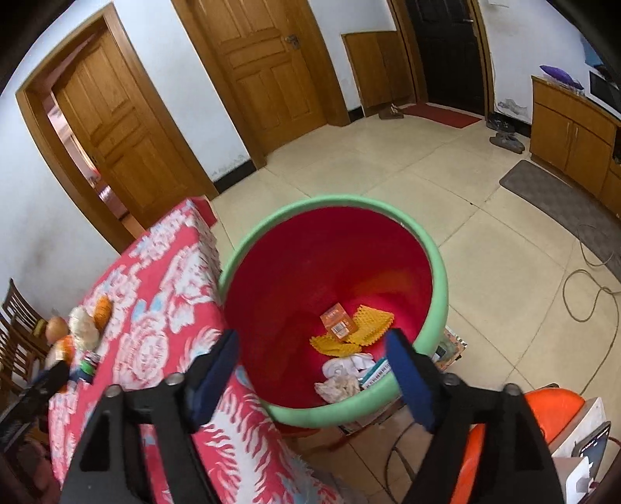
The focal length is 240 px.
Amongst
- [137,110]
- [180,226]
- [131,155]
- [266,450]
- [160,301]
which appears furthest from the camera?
[131,155]

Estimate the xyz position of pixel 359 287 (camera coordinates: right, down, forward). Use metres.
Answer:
(0.082, 0.030, 0.401)

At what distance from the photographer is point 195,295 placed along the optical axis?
228mm

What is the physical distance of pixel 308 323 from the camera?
0.414 metres

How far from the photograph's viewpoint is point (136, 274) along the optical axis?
12.36 inches

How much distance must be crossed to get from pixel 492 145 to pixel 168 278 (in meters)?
1.889

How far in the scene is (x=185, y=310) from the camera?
218 mm

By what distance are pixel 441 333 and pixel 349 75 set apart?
7.486 ft

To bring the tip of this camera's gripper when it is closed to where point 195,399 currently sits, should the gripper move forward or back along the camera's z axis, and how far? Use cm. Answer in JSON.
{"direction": "back", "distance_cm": 6.8}

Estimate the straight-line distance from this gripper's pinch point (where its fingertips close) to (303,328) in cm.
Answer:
28.7

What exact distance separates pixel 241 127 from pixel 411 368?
6.130 ft

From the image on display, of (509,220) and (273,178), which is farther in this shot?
(273,178)

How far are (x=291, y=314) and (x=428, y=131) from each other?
1.791m

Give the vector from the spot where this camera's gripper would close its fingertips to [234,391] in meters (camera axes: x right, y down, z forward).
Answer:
(-0.056, 0.051, 0.020)

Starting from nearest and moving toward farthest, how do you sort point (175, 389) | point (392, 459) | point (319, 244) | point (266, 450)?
point (175, 389) < point (266, 450) < point (319, 244) < point (392, 459)

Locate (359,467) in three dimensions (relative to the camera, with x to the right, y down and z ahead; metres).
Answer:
(0.127, 0.521, 0.457)

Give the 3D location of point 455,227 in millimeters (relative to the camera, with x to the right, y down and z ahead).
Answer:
(587, -170, 833)

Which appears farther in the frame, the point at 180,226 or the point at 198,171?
the point at 198,171

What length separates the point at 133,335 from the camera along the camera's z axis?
0.225 m

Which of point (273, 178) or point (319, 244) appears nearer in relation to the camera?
point (319, 244)

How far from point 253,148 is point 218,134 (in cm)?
31.1

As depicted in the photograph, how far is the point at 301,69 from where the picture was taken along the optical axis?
5.137 ft

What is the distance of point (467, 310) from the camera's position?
2.059 ft

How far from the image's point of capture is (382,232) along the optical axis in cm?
26.5

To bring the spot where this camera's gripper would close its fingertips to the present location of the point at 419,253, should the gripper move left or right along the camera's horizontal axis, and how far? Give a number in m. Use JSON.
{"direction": "right", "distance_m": 0.103}

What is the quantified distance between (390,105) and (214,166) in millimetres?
1666

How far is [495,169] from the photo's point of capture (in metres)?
0.970
